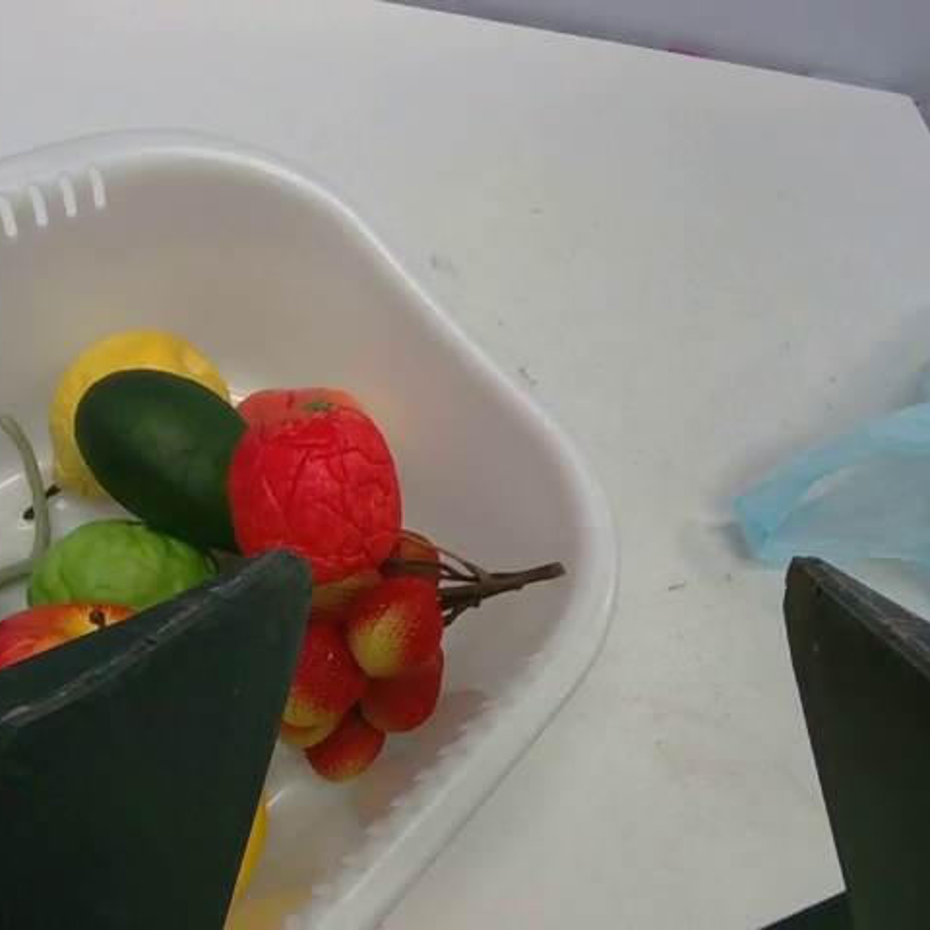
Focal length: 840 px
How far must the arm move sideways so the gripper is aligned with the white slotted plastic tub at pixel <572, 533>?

0.4 centimetres right.

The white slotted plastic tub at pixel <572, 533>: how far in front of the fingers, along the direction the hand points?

12.0 centimetres.

